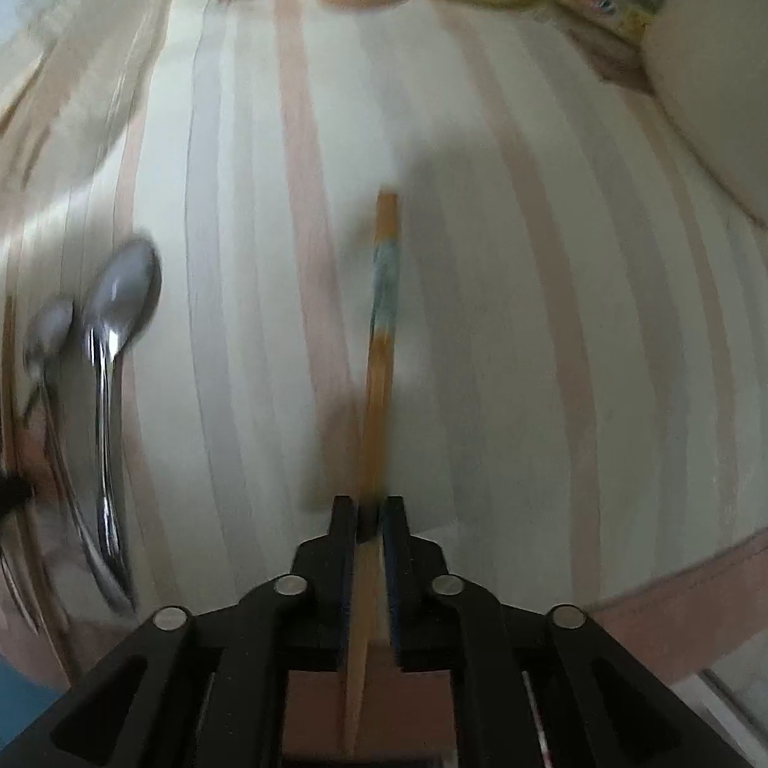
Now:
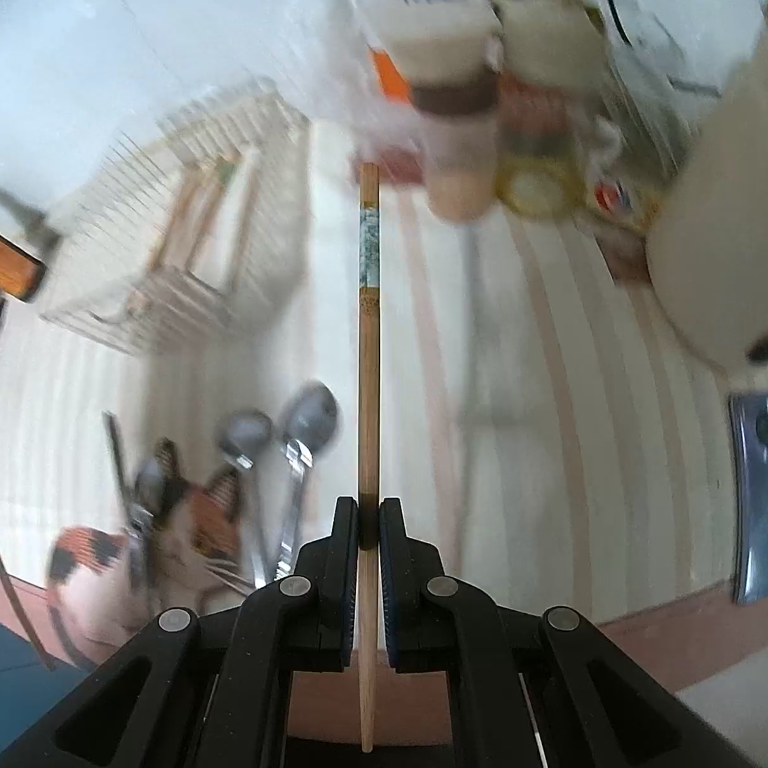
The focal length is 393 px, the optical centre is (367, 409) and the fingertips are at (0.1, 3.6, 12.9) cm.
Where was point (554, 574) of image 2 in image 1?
[540, 514]
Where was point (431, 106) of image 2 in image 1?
out of view
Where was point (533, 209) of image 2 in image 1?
out of view
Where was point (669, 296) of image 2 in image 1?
[685, 115]
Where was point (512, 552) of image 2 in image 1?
[463, 476]
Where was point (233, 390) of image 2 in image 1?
[48, 274]
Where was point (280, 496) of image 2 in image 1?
[84, 405]
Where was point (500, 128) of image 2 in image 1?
out of view
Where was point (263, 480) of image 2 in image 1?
[64, 387]
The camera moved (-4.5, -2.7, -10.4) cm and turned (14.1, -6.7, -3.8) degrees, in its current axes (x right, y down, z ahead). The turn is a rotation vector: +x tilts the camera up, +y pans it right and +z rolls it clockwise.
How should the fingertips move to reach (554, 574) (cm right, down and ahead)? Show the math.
In image 1: (540, 514)
Lens distortion: too large to triangulate
Depth by eye ≈ 20.4 cm
Right of the camera ≈ 11.3 cm
Down from the camera ≈ 10.1 cm
From the fingertips = (right, down, depth) − fingertips = (11.3, 10.1, 20.4) − (0.1, 3.6, 12.9) = (11.2, 6.5, 7.5) cm
Would closing now pinch that exact spot? no
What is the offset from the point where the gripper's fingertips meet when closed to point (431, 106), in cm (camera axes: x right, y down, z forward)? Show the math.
In image 1: out of view, so can't triangulate
Depth by eye ≈ 16.6 cm
Right of the camera ≈ 3.5 cm
Down from the camera ≈ -16.7 cm
From the fingertips = (right, down, depth) − fingertips = (3.5, -16.7, 16.6) − (0.1, 3.6, 12.9) = (3.4, -20.3, 3.7) cm
Would closing now pinch that exact spot? no
